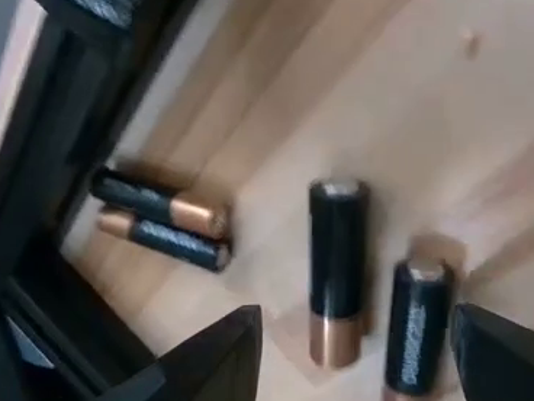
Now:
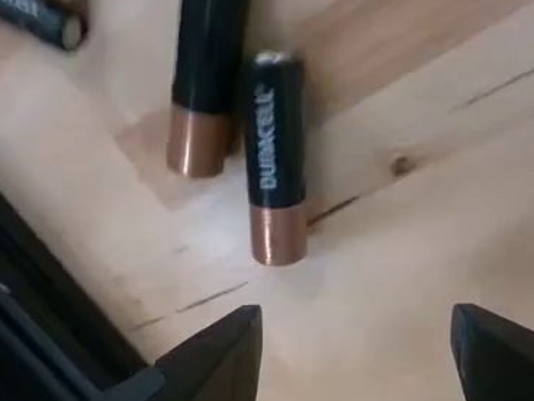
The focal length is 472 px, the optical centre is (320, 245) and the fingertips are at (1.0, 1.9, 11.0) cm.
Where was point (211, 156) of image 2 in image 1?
[348, 348]
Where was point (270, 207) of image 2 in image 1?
[405, 393]
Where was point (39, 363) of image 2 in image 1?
out of view
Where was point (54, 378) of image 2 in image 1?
out of view
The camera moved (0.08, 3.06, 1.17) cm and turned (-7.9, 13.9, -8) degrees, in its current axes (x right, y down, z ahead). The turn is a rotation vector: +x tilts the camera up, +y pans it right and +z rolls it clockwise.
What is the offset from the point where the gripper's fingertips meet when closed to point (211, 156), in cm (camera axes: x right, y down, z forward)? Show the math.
Match in image 1: (348, 348)
Lens distortion: small
With the camera's turn undone = (348, 348) rotated by (7.9, -13.9, 8) degrees = (223, 277)
Shift in y = 277 - 156 = 121 px
Pixels from centre = 277 - 245 = 32 px
Depth = (focal length × move down - pixels from centre × move ahead) / shift = (472 × 3.06 - 32 × 1.17) / 121 = (1444.32 - 37.44) / 121 = 1406.88 / 121 = 11.6 cm
Right of the camera = (x - centre x) × depth / focal length = (211 - 320) × 11.6 / 472 = -2.7 cm
Down from the camera = (y - centre y) × depth / focal length = (156 - 245) × 11.6 / 472 = -2.2 cm
Offset = (right, down, depth) - fingertips = (-2.7, -2.2, 11.6) - (1.0, 1.9, 11.0) = (-3.7, -4.1, 0.6) cm
Is that point where the fingertips would close? no
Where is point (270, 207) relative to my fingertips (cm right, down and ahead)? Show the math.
Match in image 1: (405, 393)
Lens distortion: small
With the camera's turn undone = (405, 393) rotated by (7.9, -13.9, 8) degrees = (273, 325)
Shift in y = 325 - 207 = 118 px
Pixels from centre = 325 - 245 = 80 px
Depth = (focal length × move down - pixels from centre × move ahead) / shift = (472 × 3.06 - 80 × 1.17) / 118 = (1444.32 - 93.6) / 118 = 1350.72 / 118 = 11.4 cm
Right of the camera = (x - centre x) × depth / focal length = (270 - 320) × 11.4 / 472 = -1.2 cm
Down from the camera = (y - centre y) × depth / focal length = (207 - 245) × 11.4 / 472 = -0.9 cm
Offset = (right, down, depth) - fingertips = (-1.2, -0.9, 11.4) - (1.0, 1.9, 11.0) = (-2.2, -2.8, 0.4) cm
Is that point where the fingertips would close? no
